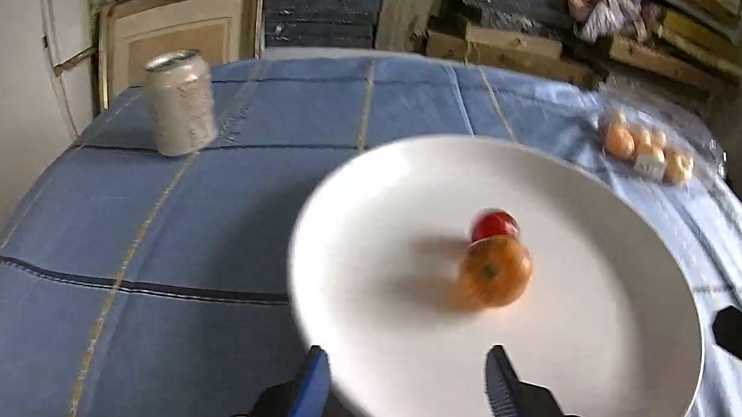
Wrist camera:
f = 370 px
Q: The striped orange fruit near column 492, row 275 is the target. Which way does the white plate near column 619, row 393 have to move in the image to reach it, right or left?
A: left
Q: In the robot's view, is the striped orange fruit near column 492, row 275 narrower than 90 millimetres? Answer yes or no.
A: yes
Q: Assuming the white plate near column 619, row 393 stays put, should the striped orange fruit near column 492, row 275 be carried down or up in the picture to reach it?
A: down
